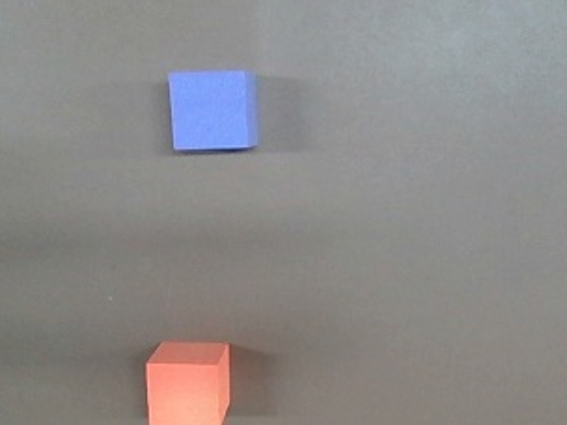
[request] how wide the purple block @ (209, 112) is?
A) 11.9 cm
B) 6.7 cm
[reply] B
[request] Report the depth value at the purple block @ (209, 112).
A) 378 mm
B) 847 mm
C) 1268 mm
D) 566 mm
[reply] D
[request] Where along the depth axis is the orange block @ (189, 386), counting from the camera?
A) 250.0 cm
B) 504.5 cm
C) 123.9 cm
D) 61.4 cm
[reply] D
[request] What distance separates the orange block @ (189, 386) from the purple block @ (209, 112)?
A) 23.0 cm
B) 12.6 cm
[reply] A
